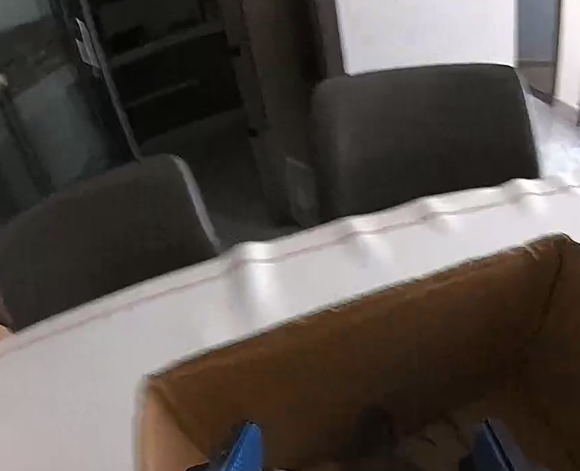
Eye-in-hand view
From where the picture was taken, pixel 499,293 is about 0.20 m away.
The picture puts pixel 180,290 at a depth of 0.47 m.
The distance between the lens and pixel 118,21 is 2.72 m.
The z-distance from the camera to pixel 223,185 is 2.26 m.
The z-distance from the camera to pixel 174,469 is 0.16 m.
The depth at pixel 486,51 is 1.21 m.
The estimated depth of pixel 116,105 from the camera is 1.24 m.
